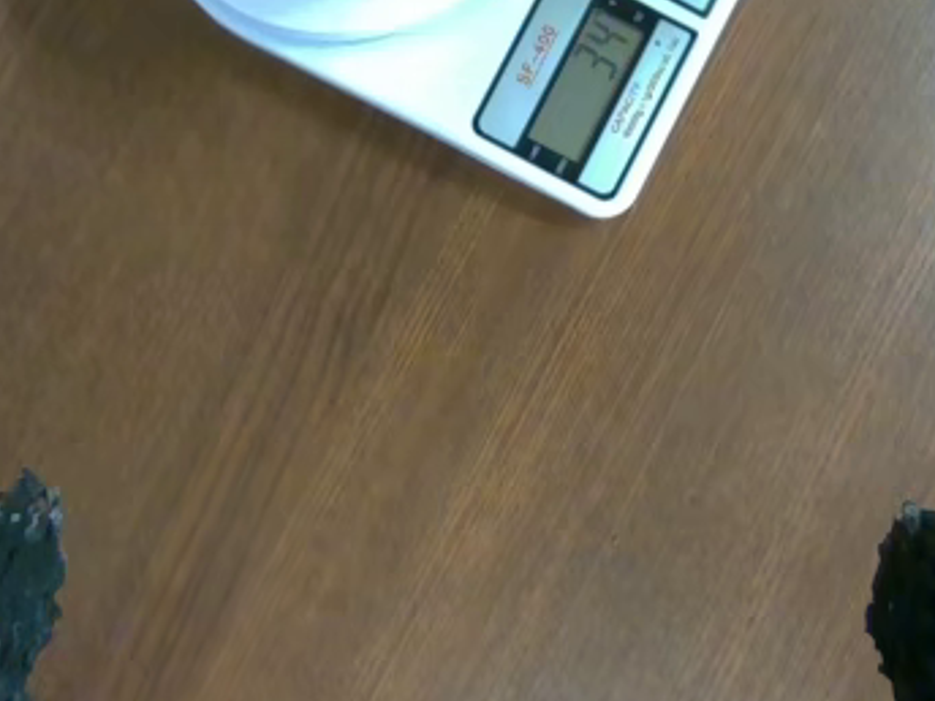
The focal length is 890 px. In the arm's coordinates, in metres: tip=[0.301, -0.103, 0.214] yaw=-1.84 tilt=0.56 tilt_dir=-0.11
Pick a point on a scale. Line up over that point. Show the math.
Scale: at (531, 47)
Spot straight below the gripper: (540, 394)
Offset right in the image ≈ -0.003 m
Offset up in the image ≈ 0.120 m
Image right, in the arm's axes = (cos(yaw), sin(yaw)) = (cos(-1.84), sin(-1.84)) = (-0.266, -0.964)
Image up, in the arm's axes = (-sin(yaw), cos(yaw)) = (0.964, -0.266)
Move = offset right · image right + offset up · image up = -0.003 · (-0.266, -0.964) + 0.120 · (0.964, -0.266) = (0.116, -0.029) m
Goal = tip + move = (0.301, -0.103) + (0.116, -0.029) = (0.417, -0.132) m
Distance to move = √(0.116² + (-0.029)²) = 0.120 m
Lined up already (within 0.02 m)? 0.120 ≥ 0.02, so no
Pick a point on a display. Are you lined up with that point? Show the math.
Display: at (599, 61)
Spot straight below the gripper: (540, 394)
Offset right in the image ≈ 0.021 m
Offset up in the image ≈ 0.116 m
Image right, in the arm's axes = (cos(yaw), sin(yaw)) = (cos(-1.84), sin(-1.84)) = (-0.266, -0.964)
Image up, in the arm's axes = (-sin(yaw), cos(yaw)) = (0.964, -0.266)
Move = offset right · image right + offset up · image up = 0.021 · (-0.266, -0.964) + 0.116 · (0.964, -0.266) = (0.106, -0.051) m
Goal = tip + move = (0.301, -0.103) + (0.106, -0.051) = (0.407, -0.154) m
Distance to move = √(0.106² + (-0.051)²) = 0.118 m
Lined up (within 0.02 m)? 0.118 ≥ 0.02, so no
